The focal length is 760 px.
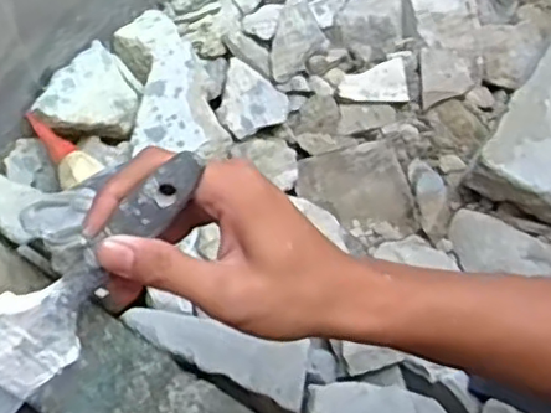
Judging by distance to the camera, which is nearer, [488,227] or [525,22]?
[488,227]

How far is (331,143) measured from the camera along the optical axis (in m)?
0.834

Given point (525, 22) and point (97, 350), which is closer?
point (97, 350)

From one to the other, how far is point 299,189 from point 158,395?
0.868ft

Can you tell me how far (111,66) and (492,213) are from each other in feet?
1.492

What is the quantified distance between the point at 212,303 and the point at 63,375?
1.272ft

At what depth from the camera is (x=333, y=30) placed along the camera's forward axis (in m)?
0.908

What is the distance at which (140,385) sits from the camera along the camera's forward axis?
2.336 feet

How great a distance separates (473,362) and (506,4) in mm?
649

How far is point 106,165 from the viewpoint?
2.585ft

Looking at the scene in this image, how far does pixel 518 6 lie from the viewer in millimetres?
963

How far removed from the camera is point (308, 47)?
2.828 feet

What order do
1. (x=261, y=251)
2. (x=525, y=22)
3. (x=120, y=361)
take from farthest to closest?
(x=525, y=22), (x=120, y=361), (x=261, y=251)

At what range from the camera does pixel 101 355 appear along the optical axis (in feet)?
2.358

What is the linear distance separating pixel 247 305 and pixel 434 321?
107 mm

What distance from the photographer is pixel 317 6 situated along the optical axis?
911 millimetres

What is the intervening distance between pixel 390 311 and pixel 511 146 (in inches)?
16.88

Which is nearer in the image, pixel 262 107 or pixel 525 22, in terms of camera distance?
pixel 262 107

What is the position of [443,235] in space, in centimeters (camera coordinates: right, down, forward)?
(18.1, 3.0, 82.4)

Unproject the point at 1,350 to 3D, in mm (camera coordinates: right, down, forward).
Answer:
(-146, 76, 407)

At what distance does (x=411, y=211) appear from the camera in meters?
0.825

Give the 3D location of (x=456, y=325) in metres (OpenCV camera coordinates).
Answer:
(0.097, 0.064, 0.418)

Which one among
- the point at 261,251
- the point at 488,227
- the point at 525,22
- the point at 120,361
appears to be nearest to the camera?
the point at 261,251
